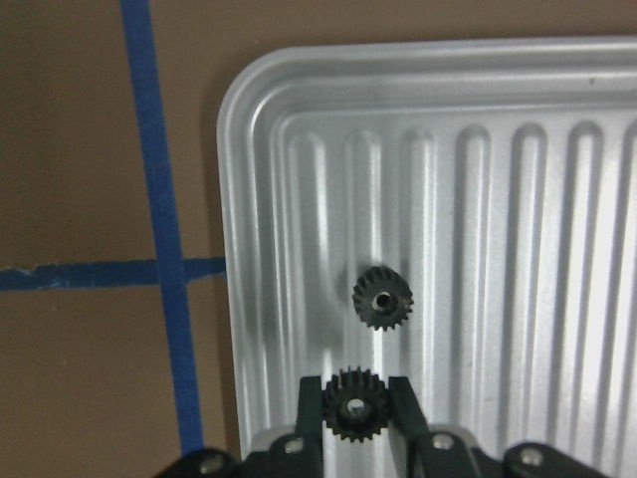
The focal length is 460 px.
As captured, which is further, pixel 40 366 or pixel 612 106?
pixel 40 366

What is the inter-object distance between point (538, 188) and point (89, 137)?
0.166 m

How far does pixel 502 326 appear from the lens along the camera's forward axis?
181 mm

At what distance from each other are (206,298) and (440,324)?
0.092 metres

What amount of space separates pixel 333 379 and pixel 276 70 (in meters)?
0.106

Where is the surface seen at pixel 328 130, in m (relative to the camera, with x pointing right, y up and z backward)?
(0.003, 0.039, -0.167)

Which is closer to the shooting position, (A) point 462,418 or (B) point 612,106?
(B) point 612,106

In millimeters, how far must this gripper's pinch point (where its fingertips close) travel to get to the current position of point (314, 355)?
29

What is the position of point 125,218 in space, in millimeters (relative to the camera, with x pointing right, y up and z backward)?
(-74, 8, -175)

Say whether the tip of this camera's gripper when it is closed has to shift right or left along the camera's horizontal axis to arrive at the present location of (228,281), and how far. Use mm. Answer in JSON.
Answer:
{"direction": "left", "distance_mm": 46}

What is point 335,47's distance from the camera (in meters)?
0.156

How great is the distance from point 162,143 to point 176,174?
0.012 metres

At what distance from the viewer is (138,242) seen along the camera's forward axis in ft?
0.579

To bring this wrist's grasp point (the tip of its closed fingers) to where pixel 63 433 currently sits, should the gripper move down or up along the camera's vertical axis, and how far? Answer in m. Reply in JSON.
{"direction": "down", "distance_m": 0.023}

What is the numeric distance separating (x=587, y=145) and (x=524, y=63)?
0.038 meters

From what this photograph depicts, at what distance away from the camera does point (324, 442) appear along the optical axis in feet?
0.367

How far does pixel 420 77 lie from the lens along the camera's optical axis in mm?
163

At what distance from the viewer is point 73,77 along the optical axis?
0.542 ft

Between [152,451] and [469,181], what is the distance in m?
0.168

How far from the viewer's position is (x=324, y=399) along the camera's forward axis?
0.143m

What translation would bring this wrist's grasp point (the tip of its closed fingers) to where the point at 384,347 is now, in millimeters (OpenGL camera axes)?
(13, 15, -22)

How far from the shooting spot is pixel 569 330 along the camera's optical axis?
18.1cm

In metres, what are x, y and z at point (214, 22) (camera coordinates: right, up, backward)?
(-0.037, 0.076, -0.162)

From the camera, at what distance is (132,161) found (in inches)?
6.73

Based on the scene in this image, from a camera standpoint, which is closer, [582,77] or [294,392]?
[582,77]
